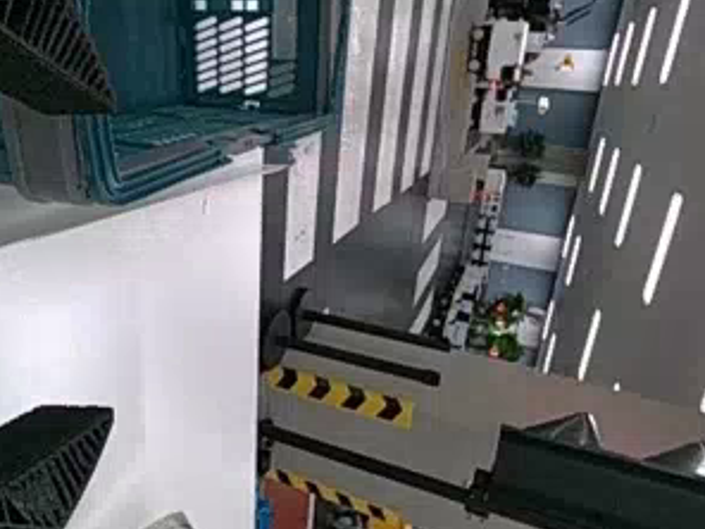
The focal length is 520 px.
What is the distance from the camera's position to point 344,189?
11.282 ft

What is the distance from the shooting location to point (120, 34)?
409mm

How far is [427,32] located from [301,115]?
4.856 m

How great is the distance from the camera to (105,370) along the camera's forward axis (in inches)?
18.43

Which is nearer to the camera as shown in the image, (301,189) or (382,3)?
(301,189)

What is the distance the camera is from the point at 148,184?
24.1cm

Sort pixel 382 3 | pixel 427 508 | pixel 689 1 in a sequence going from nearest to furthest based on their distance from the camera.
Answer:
pixel 427 508, pixel 382 3, pixel 689 1

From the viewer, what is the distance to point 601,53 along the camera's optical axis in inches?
526.12

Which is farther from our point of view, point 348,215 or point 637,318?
point 637,318

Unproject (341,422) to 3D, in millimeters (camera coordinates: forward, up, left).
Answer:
(2746, -839, 62)

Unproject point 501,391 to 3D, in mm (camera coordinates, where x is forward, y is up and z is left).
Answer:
(2854, -685, -791)

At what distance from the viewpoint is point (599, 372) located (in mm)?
7584

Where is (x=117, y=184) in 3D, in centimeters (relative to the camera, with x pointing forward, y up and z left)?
(21.9, 3.5, 10.3)

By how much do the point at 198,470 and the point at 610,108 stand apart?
1280.1 cm

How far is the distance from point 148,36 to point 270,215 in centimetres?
202.8

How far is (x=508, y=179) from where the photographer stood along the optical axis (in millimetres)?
15023

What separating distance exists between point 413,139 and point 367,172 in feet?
4.821

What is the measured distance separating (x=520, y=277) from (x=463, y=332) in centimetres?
614.2

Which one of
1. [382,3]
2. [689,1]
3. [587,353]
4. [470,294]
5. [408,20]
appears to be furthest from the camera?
[470,294]

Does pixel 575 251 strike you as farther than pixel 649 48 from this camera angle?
Yes

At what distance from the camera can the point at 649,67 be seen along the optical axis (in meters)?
8.500

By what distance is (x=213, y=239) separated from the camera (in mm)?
607

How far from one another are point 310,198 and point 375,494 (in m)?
1.639
